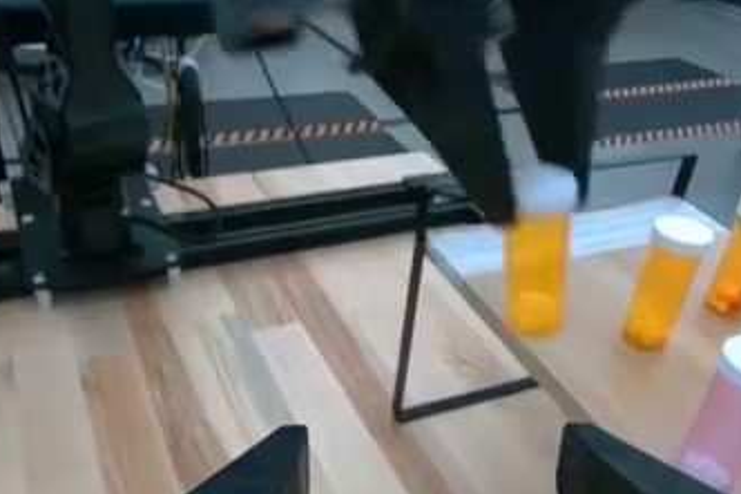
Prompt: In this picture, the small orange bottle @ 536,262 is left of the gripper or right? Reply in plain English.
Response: The lateral correction needed for the small orange bottle @ 536,262 is to the right.

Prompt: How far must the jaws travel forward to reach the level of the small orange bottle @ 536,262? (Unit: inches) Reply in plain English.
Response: The along-axis distance from the fingertips to the small orange bottle @ 536,262 works out to 6.4 inches.

